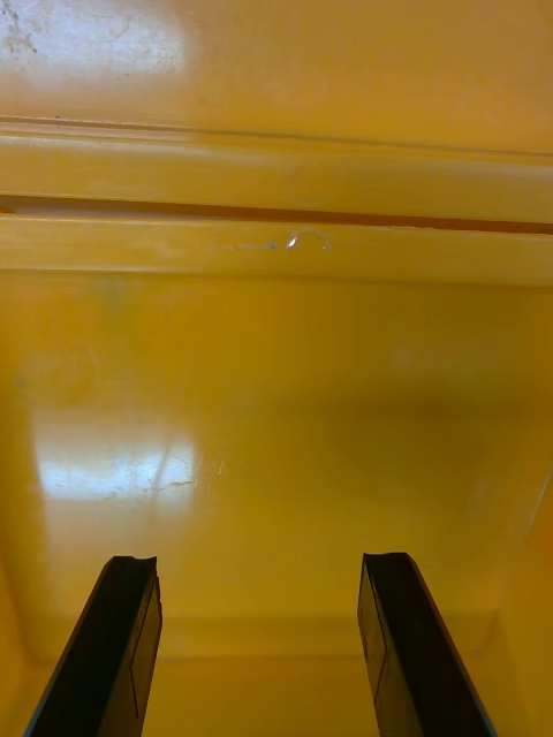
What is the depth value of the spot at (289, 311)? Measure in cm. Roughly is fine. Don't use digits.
twenty centimetres
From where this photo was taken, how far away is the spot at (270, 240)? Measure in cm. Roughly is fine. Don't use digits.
twelve centimetres
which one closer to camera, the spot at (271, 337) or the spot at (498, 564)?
the spot at (271, 337)
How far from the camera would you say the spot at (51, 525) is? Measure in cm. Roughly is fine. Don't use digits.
twenty-four centimetres
